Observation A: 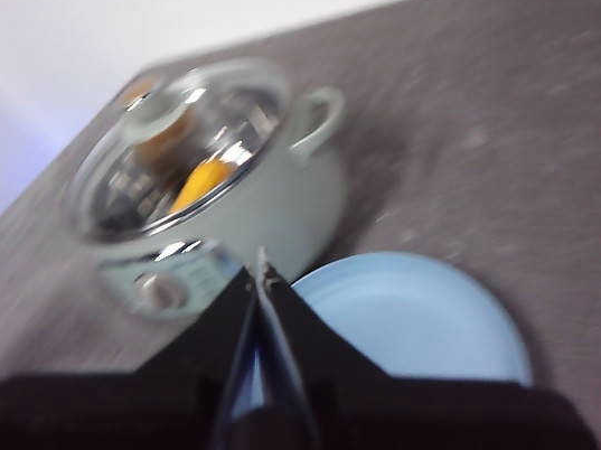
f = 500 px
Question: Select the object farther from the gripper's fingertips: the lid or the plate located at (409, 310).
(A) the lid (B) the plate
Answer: A

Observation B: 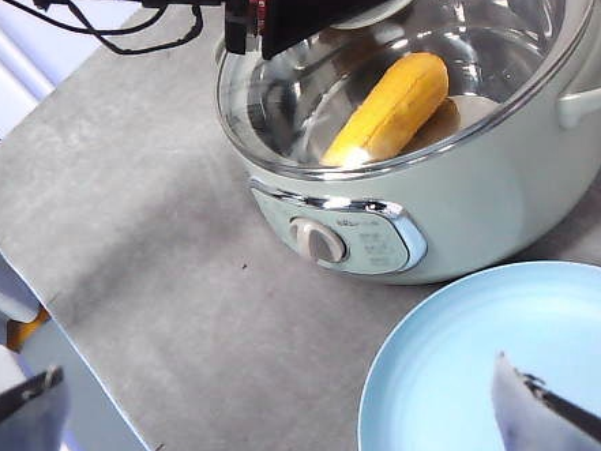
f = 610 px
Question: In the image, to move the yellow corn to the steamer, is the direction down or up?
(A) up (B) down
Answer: B

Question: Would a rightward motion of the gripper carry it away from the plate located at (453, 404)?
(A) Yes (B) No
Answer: B

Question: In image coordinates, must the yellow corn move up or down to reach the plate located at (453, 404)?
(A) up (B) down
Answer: B

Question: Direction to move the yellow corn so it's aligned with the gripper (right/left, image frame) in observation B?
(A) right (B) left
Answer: B

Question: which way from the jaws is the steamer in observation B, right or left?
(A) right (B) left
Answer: A

